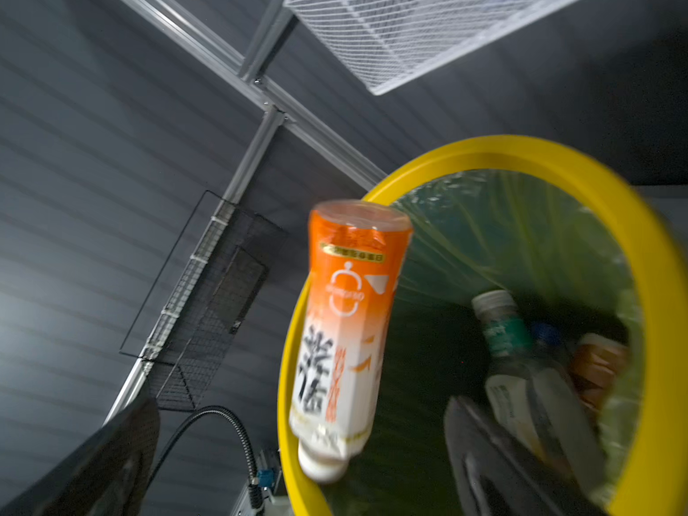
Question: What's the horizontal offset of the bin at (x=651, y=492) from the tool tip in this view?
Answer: 0.107 m to the right

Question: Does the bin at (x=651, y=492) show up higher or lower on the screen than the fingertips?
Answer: lower

